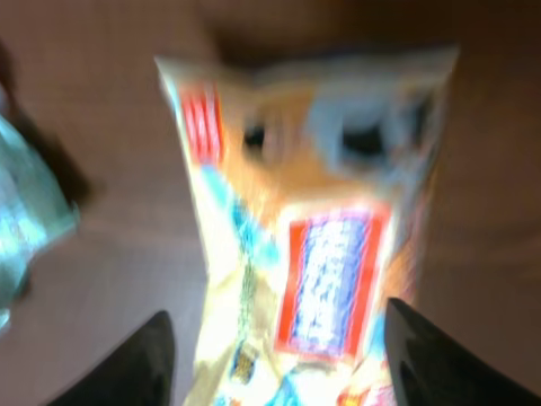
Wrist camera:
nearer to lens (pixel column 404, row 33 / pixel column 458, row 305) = Pixel column 404, row 33.
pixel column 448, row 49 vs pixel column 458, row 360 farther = Pixel column 448, row 49.
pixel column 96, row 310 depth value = 235 millimeters.
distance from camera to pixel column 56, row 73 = 204 millimeters.
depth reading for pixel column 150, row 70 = 201 millimeters.
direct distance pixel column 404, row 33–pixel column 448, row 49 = 24 millimeters.
